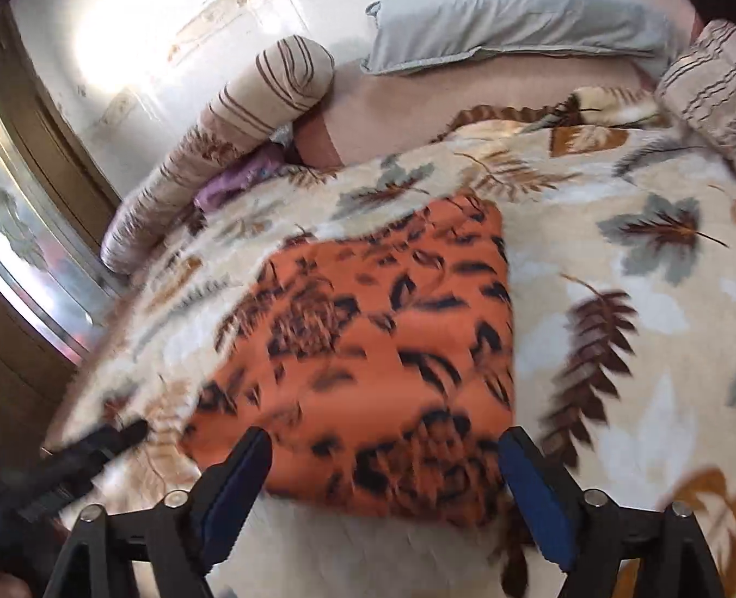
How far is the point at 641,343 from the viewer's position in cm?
16.9

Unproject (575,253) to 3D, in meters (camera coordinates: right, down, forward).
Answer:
(0.180, -0.045, 0.251)

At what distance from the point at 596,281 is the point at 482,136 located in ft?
1.108

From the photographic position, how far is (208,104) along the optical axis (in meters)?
0.428

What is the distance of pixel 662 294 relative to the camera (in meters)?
0.185

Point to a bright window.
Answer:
[6, 236]

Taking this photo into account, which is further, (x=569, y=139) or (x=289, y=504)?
(x=569, y=139)

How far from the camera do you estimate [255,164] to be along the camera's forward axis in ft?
1.937

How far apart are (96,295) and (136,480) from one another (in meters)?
0.957

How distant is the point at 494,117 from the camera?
1.504ft

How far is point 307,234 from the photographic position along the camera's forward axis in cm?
44.6

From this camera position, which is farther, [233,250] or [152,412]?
[233,250]

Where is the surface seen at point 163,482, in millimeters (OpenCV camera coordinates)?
(-199, 168, 238)

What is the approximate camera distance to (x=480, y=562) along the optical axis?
12.3cm

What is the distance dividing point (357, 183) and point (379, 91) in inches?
7.55

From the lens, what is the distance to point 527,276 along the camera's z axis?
255 mm

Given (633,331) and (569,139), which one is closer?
(633,331)

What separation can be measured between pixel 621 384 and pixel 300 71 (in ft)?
1.786
